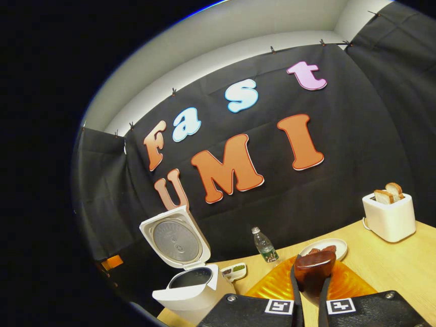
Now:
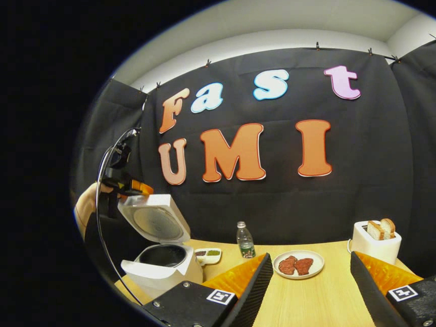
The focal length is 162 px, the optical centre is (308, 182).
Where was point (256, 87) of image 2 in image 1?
[229, 101]
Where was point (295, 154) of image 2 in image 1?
[286, 152]
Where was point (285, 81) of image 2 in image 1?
[254, 88]
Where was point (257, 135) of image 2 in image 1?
[244, 145]
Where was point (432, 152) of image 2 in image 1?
[410, 116]
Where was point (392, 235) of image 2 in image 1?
[401, 196]
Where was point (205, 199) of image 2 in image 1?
[214, 220]
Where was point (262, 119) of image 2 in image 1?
[244, 128]
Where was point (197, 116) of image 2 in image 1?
[182, 144]
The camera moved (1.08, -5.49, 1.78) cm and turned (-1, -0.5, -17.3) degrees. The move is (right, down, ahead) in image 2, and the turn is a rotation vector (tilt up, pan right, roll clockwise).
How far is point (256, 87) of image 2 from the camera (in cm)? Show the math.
Match in image 1: (229, 101)
Lens distortion: too large to triangulate
Depth ≈ 69.7 cm
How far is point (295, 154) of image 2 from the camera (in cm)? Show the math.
Match in image 1: (286, 152)
Lens distortion: too large to triangulate
Depth ≈ 75.7 cm
